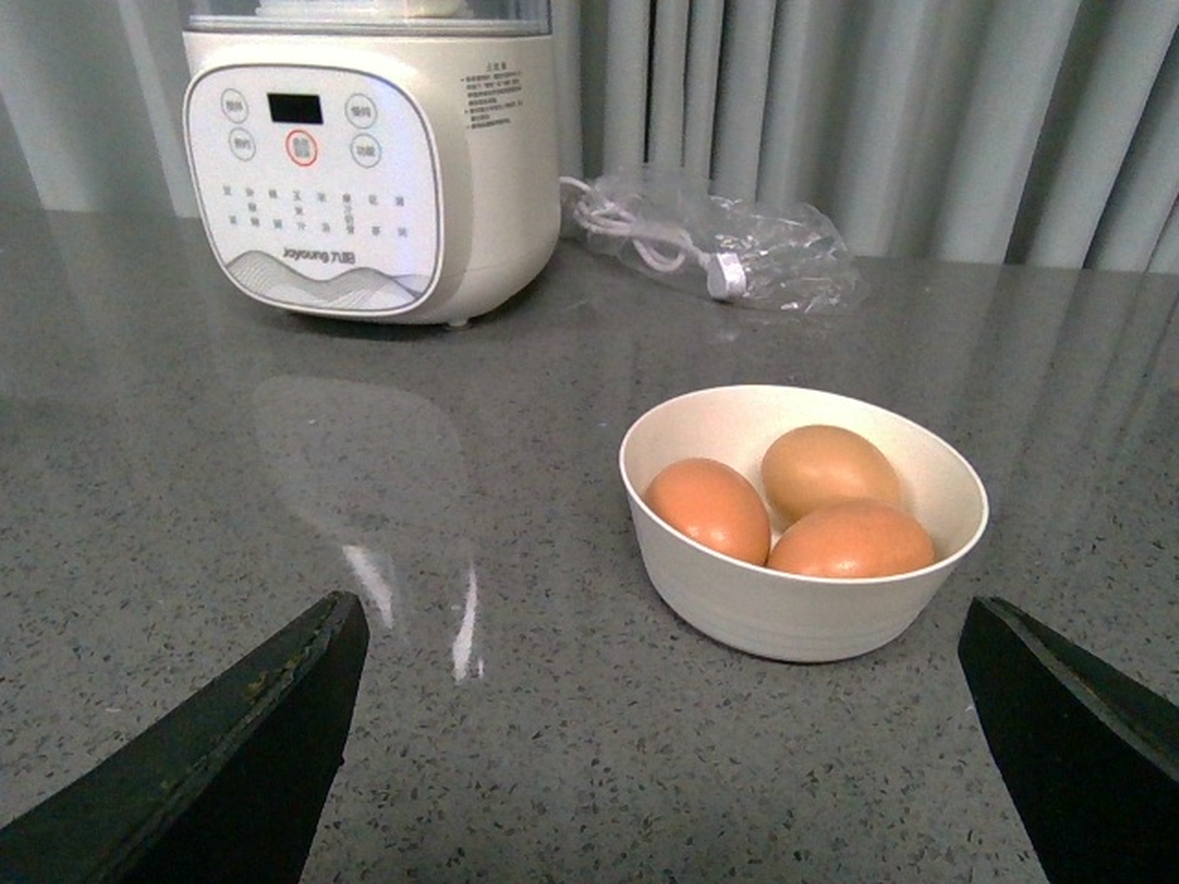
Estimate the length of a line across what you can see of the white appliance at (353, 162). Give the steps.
Actual size ≈ 21.6 cm
Endpoints: (190, 162), (557, 162)
Size in pixels = 557 - 190 = 367 px
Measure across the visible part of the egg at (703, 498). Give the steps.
Actual size ≈ 4.3 cm
Endpoints: (658, 473), (770, 536)
Size in pixels = sqrt((770 - 658)^2 + (536 - 473)^2) = 129 px
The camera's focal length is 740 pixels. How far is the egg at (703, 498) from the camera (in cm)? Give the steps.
Distance from the camera = focal length * actual size / size in pixels = 740 * 4.3 / 129 = 24.7 cm
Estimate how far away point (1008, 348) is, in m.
0.460
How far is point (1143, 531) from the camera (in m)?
0.294
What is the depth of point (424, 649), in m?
0.232
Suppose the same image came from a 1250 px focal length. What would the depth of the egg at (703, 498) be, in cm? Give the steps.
Distance from the camera = focal length * actual size / size in pixels = 1250 * 4.3 / 129 = 41.7 cm
